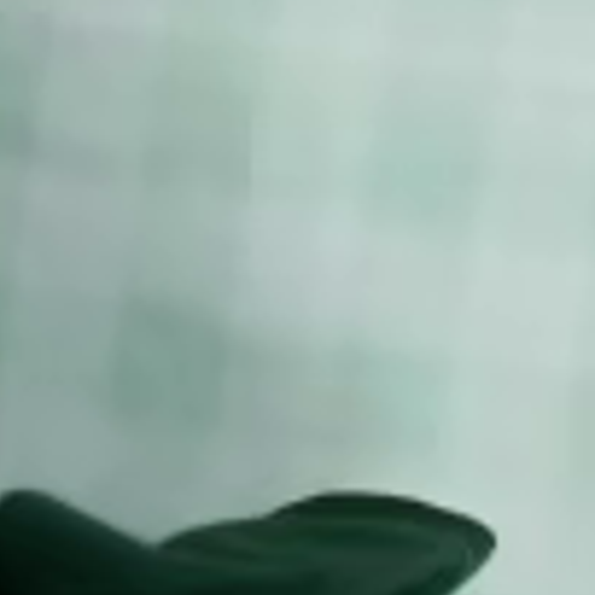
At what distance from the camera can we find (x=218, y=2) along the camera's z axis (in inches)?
19.61

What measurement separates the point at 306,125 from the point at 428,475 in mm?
133

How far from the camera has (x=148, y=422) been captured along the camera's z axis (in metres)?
0.480

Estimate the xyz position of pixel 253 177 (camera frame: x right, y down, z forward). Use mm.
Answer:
(-16, -43, 491)

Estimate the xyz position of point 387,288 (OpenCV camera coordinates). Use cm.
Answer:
(3.2, -0.3, 48.9)

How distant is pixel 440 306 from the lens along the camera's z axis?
1.605ft

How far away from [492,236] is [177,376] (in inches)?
4.79

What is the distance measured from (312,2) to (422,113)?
0.057 metres

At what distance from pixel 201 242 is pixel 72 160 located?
0.056m

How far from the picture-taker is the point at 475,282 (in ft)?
1.610

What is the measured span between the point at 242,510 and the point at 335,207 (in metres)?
0.114

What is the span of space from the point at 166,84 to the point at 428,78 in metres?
0.094

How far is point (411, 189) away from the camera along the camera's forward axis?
1.619 feet

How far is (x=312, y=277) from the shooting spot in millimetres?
488

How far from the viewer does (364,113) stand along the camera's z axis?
49.6cm

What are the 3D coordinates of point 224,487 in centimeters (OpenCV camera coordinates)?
(-2.6, 6.8, 47.9)

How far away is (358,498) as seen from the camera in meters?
0.481

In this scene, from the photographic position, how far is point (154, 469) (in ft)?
1.568
